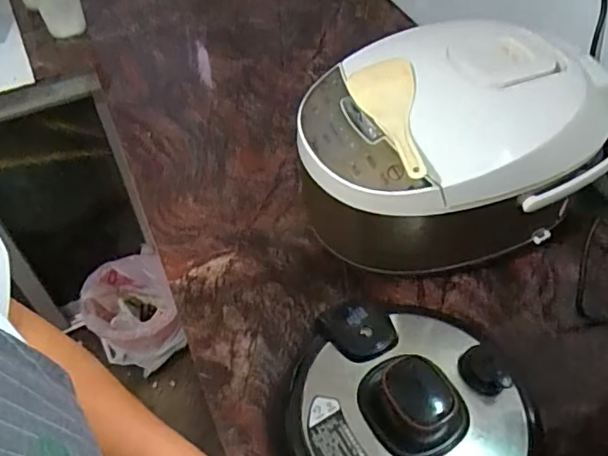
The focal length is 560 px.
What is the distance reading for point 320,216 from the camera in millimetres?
766

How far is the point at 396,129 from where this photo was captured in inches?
22.59

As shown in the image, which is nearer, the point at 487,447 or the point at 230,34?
the point at 487,447

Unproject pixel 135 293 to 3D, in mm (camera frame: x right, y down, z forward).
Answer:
(-460, 177, 1500)

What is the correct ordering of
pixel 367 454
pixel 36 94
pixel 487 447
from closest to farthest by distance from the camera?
pixel 367 454 → pixel 487 447 → pixel 36 94

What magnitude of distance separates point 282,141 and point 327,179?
336 mm

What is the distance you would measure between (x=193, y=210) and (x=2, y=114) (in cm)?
46.3

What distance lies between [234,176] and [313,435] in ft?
1.36

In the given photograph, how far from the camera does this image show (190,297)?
690mm

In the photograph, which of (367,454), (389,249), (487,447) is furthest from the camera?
(389,249)

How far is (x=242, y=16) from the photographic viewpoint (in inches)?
43.79

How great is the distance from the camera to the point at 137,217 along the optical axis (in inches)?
53.98

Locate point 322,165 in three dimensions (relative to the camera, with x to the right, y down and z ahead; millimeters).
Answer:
(19, -66, 586)

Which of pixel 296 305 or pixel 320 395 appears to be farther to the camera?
pixel 296 305

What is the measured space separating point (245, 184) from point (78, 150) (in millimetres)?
541

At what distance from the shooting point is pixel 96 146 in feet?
3.91

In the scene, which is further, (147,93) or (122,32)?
(122,32)

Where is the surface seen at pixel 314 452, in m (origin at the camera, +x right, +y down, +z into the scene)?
(0.009, 0.212, 0.527)

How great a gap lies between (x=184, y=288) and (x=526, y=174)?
1.373 ft

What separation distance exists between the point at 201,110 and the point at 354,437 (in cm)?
59.6

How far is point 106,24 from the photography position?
1.13m

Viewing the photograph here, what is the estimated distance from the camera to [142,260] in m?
1.46

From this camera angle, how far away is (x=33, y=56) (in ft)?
3.52
